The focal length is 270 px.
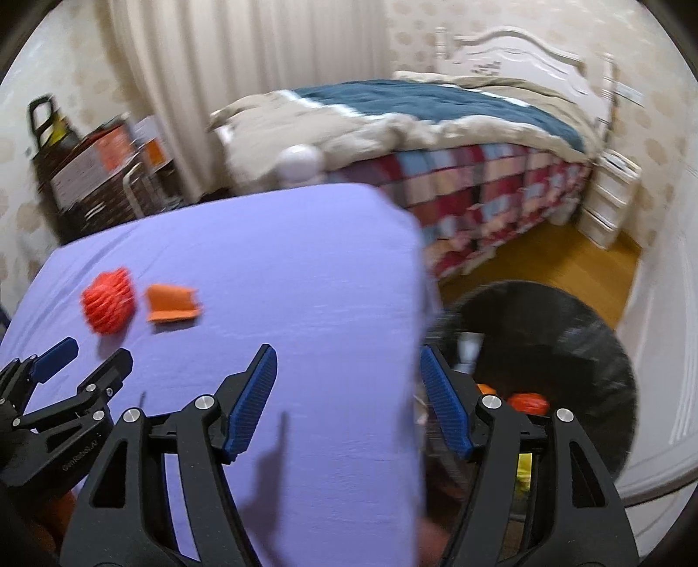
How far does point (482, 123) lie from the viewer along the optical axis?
49.7 centimetres

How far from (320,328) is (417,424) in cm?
8.5

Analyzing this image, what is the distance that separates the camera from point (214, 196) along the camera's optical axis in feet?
5.938

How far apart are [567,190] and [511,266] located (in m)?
0.534

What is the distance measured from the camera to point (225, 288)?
20.7cm

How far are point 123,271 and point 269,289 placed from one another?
0.513ft

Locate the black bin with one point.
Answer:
(580, 349)

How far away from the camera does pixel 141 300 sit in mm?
209

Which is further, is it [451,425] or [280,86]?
[280,86]

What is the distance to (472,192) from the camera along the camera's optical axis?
0.586m

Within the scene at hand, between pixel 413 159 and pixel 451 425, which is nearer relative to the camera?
pixel 451 425

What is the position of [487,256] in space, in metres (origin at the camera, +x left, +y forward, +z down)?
(-0.623, 1.092, -0.114)

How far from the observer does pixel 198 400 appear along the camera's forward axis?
70 mm

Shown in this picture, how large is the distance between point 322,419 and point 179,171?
6.526ft

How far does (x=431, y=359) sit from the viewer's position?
0.328 ft

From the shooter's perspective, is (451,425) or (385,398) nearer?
(451,425)

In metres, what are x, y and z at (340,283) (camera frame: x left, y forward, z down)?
(0.006, 0.197, 0.001)

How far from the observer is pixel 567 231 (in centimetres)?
122.0
